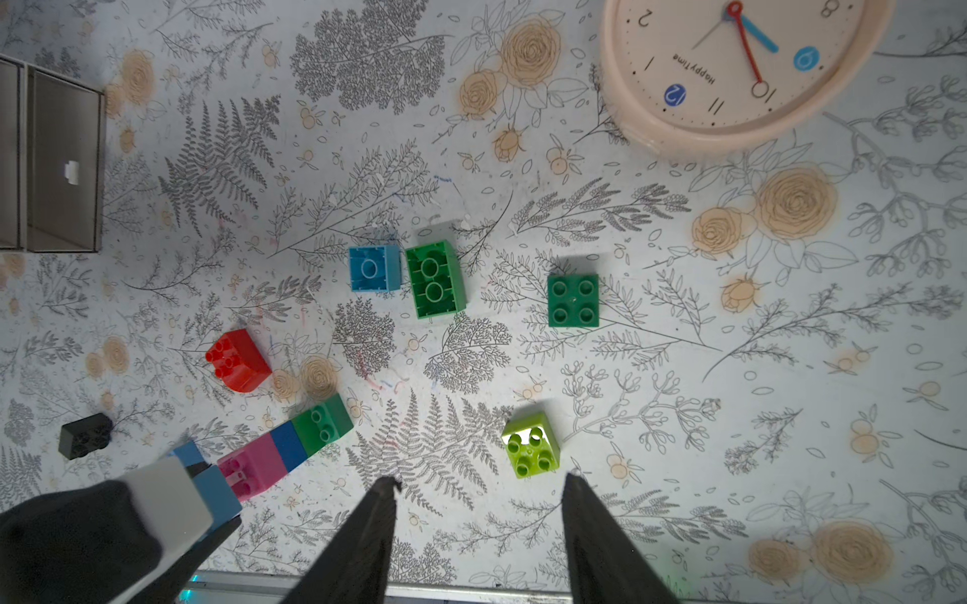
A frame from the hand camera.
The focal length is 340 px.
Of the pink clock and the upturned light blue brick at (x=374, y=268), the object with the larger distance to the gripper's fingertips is the pink clock.
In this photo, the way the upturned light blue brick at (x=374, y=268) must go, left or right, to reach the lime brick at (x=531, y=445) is right.
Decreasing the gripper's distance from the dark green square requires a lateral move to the right.
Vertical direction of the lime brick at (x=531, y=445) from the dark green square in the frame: down
